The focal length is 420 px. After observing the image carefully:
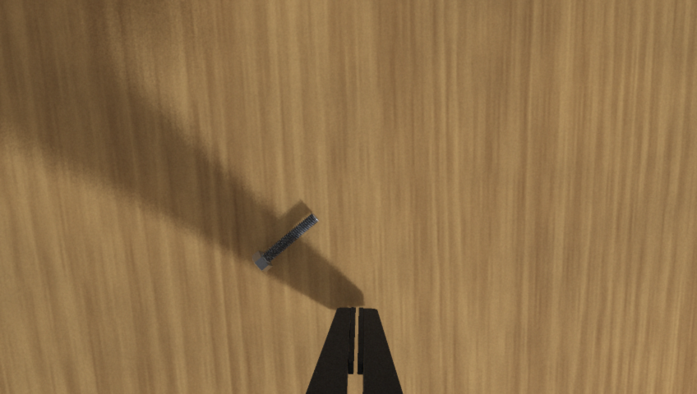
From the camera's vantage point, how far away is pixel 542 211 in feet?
0.497

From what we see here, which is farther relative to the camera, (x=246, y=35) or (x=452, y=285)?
(x=452, y=285)

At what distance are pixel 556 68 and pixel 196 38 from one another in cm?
11.9

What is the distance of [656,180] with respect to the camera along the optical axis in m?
0.154

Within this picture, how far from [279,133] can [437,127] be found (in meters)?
0.053

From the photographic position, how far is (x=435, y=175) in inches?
5.72

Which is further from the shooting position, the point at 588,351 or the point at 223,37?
the point at 588,351

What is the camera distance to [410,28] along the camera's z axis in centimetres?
13.7

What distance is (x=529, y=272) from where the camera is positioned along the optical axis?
155 mm

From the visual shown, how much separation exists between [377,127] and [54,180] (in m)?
0.104

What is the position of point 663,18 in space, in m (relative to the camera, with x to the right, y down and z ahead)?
(0.109, -0.062, 0.145)

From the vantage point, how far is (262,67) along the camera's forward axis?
0.134m

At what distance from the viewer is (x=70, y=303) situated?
139 mm

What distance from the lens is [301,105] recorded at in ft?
0.449

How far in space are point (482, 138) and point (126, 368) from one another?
0.145 meters

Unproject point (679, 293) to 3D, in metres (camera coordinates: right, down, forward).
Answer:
(0.128, 0.037, 0.163)

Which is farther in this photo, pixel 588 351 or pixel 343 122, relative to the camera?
pixel 588 351
